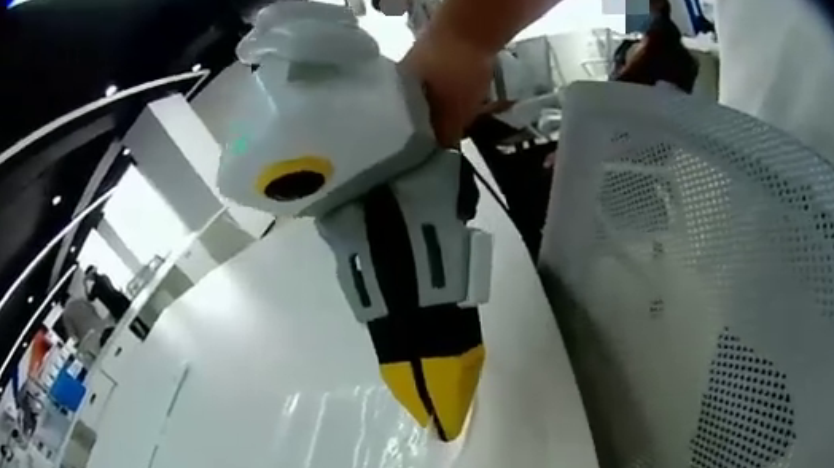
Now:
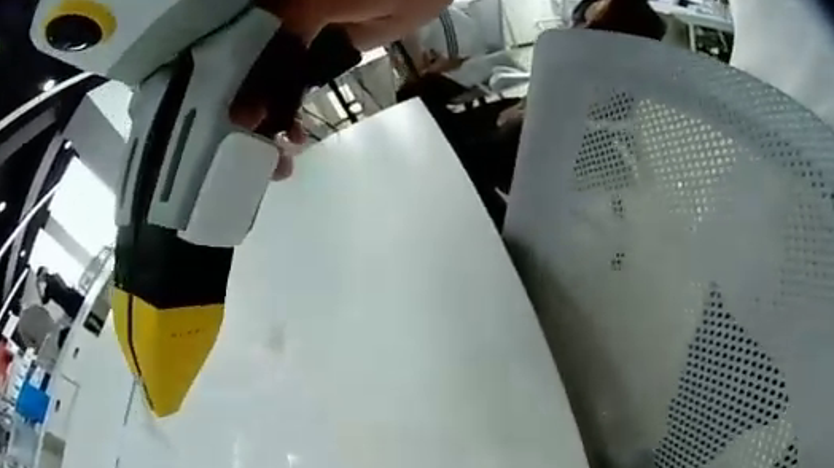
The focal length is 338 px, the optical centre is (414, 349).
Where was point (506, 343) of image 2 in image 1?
[536, 366]
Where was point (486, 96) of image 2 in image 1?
[535, 138]
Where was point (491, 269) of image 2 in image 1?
[527, 301]
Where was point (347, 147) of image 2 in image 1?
hidden
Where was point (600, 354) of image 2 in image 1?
[620, 378]
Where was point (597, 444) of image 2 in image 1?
[613, 461]
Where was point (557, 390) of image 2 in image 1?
[578, 409]
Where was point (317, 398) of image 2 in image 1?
[360, 406]
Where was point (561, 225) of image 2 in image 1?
[589, 261]
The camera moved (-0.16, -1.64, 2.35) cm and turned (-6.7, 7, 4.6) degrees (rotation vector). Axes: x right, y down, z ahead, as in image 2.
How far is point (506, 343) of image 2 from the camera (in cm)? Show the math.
Same point in image 1: (536, 366)
Lens distortion: small
With the camera's turn undone = (536, 366) rotated by (6.7, -7, -4.6) degrees = (491, 319)
Shift in y = 319 - 343 = -24 px
Pixels from centre = 319 - 349 = -30 px
Depth = (focal length * move down - pixels from centre * move ahead) / shift = (338 * (-1.64) - (-30) * 2.35) / (-24) = (-554.32 - (-70.5)) / (-24) = -483.82 / (-24) = 20.2 cm
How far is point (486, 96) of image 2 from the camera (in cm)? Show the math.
Same point in image 1: (535, 138)
Lens distortion: too large to triangulate
Depth ~ 116.1 cm
